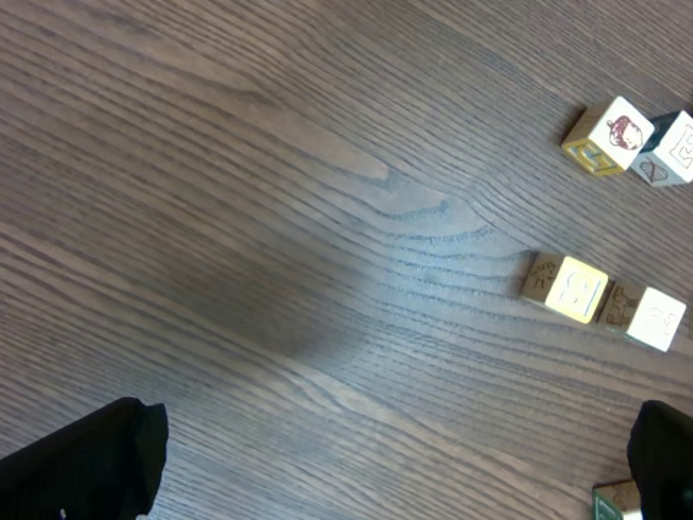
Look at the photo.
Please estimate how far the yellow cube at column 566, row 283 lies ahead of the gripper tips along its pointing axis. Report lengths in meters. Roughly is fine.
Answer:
0.16 meters
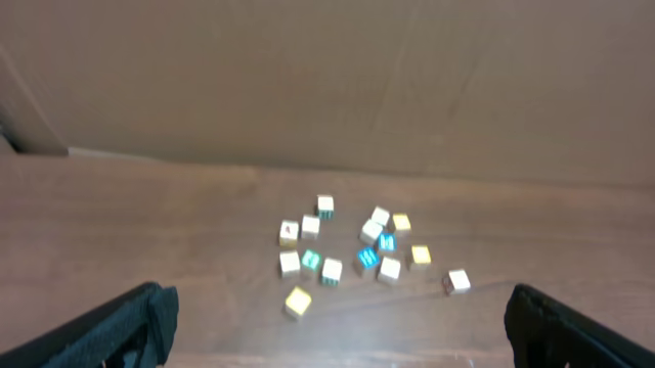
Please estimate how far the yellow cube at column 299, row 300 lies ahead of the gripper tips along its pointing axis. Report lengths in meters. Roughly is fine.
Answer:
0.32 meters
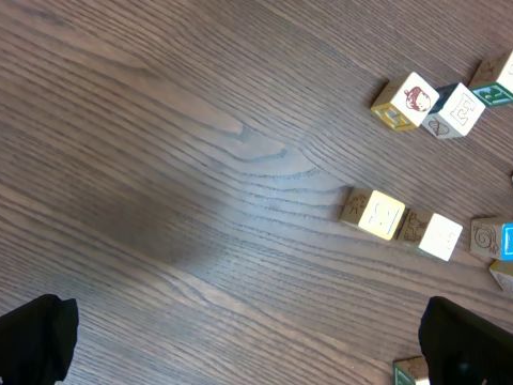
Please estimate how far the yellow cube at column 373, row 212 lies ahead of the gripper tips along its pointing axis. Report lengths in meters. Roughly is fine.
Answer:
0.16 meters
